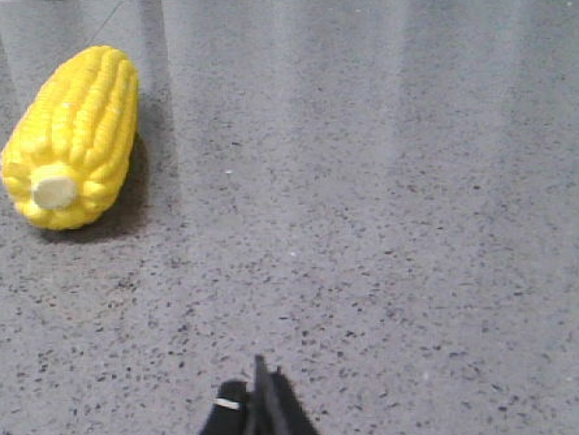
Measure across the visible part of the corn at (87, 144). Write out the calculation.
Real size ≈ 5.1 cm
Edges: (30, 107), (127, 170)
Size in pixels = √((127 - 30)² + (170 - 107)²) = 116 px
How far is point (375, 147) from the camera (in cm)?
33.7
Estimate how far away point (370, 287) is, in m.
0.236
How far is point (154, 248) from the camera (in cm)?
26.2
